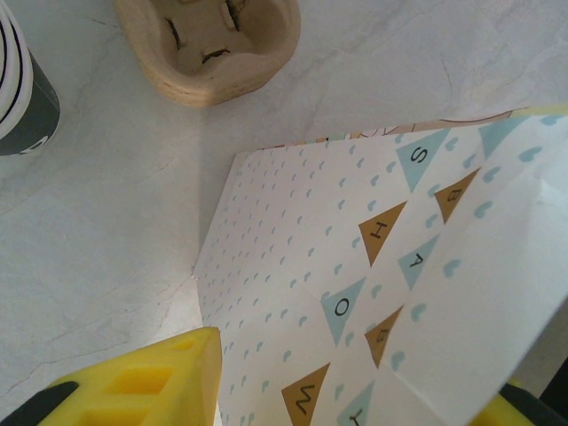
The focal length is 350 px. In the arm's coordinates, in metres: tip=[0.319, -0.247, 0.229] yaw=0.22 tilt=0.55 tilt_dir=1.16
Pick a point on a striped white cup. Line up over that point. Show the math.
Striped white cup: pixel (18, 98)
Spot straight below the gripper: (195, 252)
Error right in the image ≈ -0.088 m
Error up in the image ≈ 0.086 m
Image right, in the arm's axes = (cos(yaw), sin(yaw)) = (cos(0.22), sin(0.22)) = (0.976, 0.218)
Image up, in the arm's axes = (-sin(yaw), cos(yaw)) = (-0.218, 0.976)
Move = error right × image right + error up × image up = -0.088 × (0.976, 0.218) + 0.086 × (-0.218, 0.976) = (-0.105, 0.065) m
New position = tip + move = (0.319, -0.247) + (-0.105, 0.065) = (0.214, -0.182) m
Length of the move = √((-0.105)² + 0.065²) = 0.123 m
Lined up before moving (within 0.02 m)? 0.123 ≥ 0.02, so no
